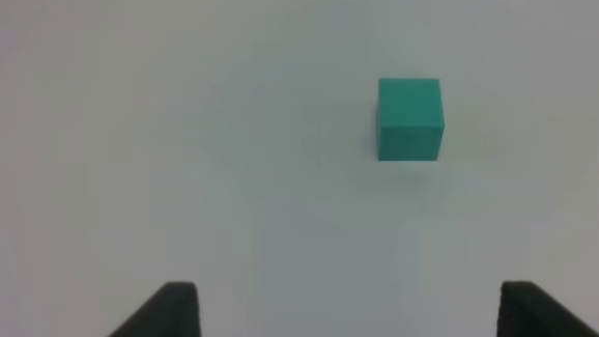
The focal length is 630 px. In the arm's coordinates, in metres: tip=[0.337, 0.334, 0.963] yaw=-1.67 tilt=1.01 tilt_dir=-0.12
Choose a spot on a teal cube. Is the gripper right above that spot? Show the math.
Teal cube: at (409, 116)
Where the gripper would land: below the image
Error right in the image ≈ 0.051 m
Error up in the image ≈ 0.197 m
Image right, in the arm's axes = (cos(yaw), sin(yaw)) = (cos(-1.67), sin(-1.67)) = (-0.099, -0.995)
Image up, in the arm's axes = (-sin(yaw), cos(yaw)) = (0.995, -0.099)
Move = error right × image right + error up × image up = 0.051 × (-0.099, -0.995) + 0.197 × (0.995, -0.099) = (0.191, -0.070) m
Goal = tip + move = (0.337, 0.334) + (0.191, -0.070) = (0.528, 0.264) m
Length of the move = √(0.191² + (-0.070)²) = 0.203 m
Lined up (within 0.02 m)? 0.203 ≥ 0.02, so no
